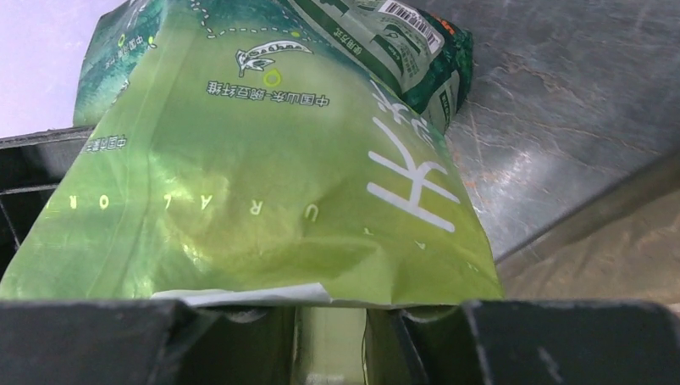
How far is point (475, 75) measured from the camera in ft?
0.747

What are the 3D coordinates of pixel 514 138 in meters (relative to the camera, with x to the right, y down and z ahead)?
(0.106, -0.033, 0.221)

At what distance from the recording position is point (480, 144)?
0.789 ft

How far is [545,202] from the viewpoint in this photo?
0.219 meters

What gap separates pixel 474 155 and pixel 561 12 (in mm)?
95

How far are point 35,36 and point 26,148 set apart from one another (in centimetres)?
44.8

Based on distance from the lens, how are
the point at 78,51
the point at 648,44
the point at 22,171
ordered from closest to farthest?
1. the point at 648,44
2. the point at 22,171
3. the point at 78,51

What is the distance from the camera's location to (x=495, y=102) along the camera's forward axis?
223mm

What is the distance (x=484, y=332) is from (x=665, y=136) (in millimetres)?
193

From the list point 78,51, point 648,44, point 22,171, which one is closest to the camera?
point 648,44

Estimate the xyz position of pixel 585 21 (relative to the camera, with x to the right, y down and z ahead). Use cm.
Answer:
(11.8, -8.2, 17.5)

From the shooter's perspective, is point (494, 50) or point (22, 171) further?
point (494, 50)

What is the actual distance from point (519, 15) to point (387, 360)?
0.658 ft

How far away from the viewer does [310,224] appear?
0.088 m

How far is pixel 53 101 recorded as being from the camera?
54.9cm

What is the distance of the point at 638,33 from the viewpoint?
162 mm

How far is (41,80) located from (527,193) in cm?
65.0

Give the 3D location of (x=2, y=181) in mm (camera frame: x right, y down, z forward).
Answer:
(-166, -5, 176)

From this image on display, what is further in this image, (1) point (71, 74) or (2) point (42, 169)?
(1) point (71, 74)

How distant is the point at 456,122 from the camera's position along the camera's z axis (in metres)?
0.250

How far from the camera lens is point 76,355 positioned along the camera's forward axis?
0.031 m

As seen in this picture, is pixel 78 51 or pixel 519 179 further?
pixel 78 51

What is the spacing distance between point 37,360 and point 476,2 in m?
0.245
